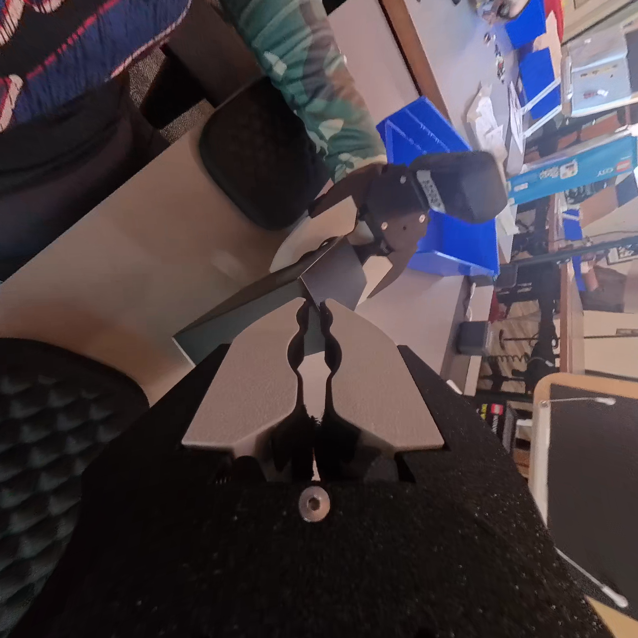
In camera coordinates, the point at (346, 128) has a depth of 266mm.
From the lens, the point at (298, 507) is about 50mm away.
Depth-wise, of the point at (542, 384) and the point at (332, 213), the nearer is the point at (332, 213).
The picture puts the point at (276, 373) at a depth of 83mm.
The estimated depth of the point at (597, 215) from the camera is 2149mm.
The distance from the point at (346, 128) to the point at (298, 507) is 313mm.
